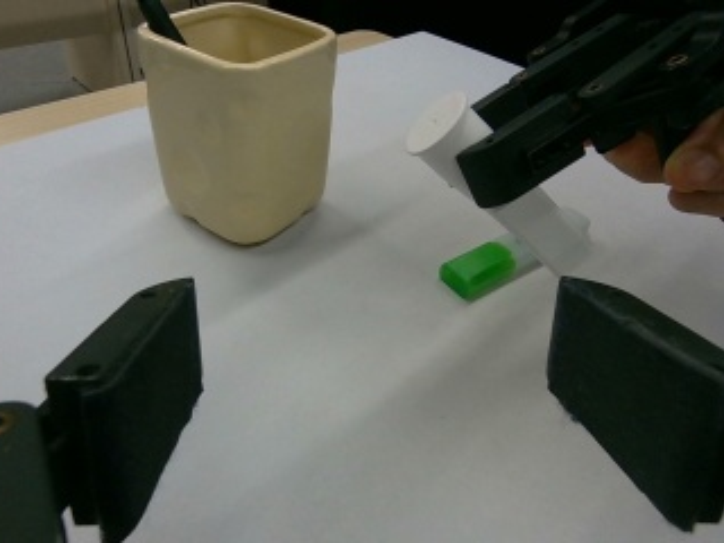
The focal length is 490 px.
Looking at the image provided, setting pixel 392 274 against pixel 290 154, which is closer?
pixel 290 154

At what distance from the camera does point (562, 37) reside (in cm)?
22.0

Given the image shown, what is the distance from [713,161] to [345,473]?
0.593ft

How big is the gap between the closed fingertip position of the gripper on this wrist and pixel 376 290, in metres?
0.176

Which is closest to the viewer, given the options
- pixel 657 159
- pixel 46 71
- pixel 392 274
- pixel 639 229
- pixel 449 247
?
pixel 657 159

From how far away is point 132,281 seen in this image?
0.271 meters

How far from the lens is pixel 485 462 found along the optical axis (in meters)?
0.217

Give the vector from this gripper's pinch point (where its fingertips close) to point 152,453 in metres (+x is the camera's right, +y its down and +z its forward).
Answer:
(-0.037, 0.021, -0.038)

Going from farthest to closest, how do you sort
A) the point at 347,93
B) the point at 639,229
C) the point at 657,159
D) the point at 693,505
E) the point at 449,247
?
the point at 347,93
the point at 639,229
the point at 449,247
the point at 657,159
the point at 693,505

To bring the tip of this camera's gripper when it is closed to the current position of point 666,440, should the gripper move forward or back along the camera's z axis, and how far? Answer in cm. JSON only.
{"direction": "back", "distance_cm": 4.2}

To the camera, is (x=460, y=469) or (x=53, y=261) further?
(x=53, y=261)

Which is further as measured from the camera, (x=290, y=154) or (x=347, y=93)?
(x=347, y=93)

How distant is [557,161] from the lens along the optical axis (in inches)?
6.79

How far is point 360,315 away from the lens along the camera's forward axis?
0.273m

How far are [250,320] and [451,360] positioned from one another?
0.108 meters

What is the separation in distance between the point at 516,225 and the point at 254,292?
14.7 cm

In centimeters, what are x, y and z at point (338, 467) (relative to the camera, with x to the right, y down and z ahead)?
(-1.0, 8.3, 20.7)

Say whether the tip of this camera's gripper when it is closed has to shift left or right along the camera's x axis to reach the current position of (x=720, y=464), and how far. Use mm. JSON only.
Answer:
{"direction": "right", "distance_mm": 44}

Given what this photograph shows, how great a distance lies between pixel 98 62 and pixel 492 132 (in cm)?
177.0

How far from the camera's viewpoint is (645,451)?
7.6cm

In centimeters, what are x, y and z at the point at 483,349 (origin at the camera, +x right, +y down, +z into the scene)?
(6.4, 4.2, 26.5)

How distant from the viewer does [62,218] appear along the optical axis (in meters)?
0.304

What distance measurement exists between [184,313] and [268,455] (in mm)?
139

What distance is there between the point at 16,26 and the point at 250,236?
1503 mm

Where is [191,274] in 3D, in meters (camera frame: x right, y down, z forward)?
(-0.099, 0.002, 0.280)

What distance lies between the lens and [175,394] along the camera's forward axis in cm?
8.3

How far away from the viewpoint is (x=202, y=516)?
0.606ft
